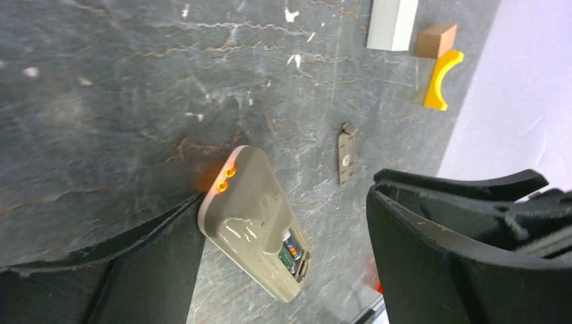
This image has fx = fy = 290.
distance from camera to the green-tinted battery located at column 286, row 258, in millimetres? 172 mm from the camera.
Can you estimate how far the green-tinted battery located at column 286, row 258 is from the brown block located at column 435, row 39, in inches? roughly 10.5 in
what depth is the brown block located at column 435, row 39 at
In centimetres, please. Somewhere near 29.5 cm.
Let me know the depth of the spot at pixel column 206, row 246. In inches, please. 6.5 in, roughly.
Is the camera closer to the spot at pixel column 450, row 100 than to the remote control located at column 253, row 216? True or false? False
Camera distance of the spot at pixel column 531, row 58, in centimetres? About 59.6 cm.
